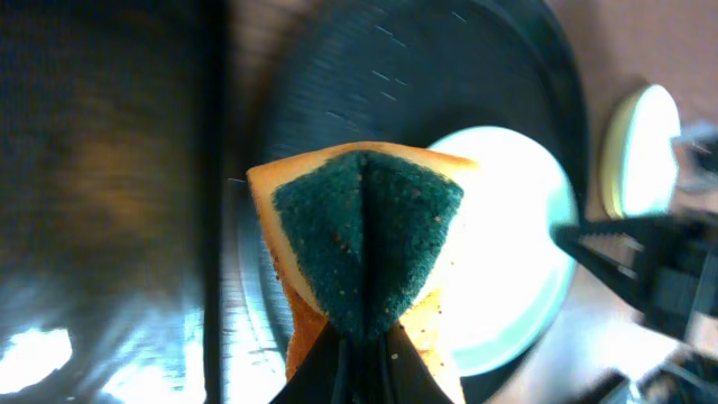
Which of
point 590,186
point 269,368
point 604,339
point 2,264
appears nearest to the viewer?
point 2,264

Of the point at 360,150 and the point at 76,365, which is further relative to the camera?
the point at 76,365

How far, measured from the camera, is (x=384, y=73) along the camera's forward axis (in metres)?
0.238

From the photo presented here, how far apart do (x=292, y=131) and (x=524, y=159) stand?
193mm

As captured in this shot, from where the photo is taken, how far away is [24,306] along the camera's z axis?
0.499ft

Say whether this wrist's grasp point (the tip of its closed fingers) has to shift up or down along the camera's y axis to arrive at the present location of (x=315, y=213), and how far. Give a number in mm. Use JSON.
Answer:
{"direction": "up", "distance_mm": 31}

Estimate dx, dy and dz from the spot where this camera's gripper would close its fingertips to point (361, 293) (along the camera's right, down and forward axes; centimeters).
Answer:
(0.1, -1.5, -2.0)

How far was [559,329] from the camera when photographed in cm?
42.8

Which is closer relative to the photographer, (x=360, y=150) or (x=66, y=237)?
(x=360, y=150)

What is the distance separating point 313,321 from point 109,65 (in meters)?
0.151

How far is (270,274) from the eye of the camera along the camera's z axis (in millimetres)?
209

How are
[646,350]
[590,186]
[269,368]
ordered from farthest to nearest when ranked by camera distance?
[646,350]
[590,186]
[269,368]

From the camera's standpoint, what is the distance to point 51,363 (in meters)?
0.160

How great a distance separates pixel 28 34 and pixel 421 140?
0.214m

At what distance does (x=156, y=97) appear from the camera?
0.169 meters

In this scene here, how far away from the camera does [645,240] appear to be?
243 millimetres

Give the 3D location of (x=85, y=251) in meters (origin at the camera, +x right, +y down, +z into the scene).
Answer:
(-0.124, 0.022, 0.162)

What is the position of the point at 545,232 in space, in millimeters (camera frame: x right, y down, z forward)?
(169, 28, 334)

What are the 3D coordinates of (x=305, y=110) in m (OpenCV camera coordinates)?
(-0.033, -0.053, 0.211)

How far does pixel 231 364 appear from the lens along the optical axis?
0.673 feet

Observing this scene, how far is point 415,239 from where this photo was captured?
0.255ft

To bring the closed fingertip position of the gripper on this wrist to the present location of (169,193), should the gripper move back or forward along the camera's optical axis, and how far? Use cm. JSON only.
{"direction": "forward", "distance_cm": 8.3}

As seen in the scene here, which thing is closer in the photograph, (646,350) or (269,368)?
(269,368)

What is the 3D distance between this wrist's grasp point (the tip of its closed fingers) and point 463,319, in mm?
245

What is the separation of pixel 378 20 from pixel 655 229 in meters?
0.228

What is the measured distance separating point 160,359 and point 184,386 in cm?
2.2

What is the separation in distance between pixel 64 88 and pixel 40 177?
0.039 metres
